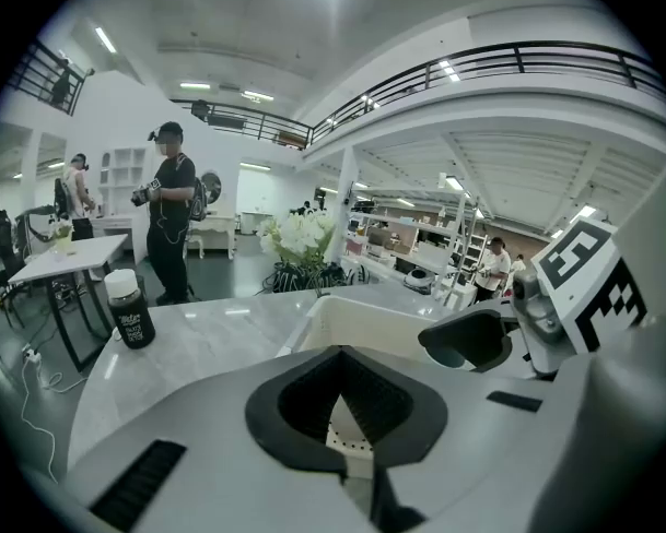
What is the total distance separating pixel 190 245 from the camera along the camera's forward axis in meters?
2.431

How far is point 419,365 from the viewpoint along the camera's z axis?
0.219ft

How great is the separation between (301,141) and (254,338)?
218.72 inches

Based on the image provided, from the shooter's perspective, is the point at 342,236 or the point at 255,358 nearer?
the point at 255,358

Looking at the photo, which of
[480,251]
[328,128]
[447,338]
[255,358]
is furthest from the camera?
[480,251]

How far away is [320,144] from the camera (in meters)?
3.408

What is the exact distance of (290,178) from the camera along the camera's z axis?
4924 mm

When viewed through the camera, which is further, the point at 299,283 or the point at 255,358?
the point at 299,283

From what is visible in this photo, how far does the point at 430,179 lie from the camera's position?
3.615 metres

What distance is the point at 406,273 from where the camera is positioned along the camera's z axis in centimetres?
267.2

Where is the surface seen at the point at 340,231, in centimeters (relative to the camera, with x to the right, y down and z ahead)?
(14.1, -66.3, 303.8)

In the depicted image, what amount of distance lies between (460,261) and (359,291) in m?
1.798

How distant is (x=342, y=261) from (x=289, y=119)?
4.204m

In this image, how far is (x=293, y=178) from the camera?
4974 millimetres

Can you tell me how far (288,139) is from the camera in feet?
13.266

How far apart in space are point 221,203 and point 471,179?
15.612 feet

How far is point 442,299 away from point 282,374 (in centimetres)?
232.7

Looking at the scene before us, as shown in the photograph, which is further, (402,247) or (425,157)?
(425,157)

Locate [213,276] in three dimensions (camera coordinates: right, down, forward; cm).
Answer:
(-169.3, 14.7, 207.2)

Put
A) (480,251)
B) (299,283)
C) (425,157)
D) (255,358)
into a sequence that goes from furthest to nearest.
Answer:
(480,251)
(425,157)
(299,283)
(255,358)

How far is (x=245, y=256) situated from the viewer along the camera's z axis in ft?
10.147

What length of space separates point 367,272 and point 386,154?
262.4cm

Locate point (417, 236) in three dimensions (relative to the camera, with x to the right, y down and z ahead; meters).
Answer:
(3.134, -1.127, 5.714)
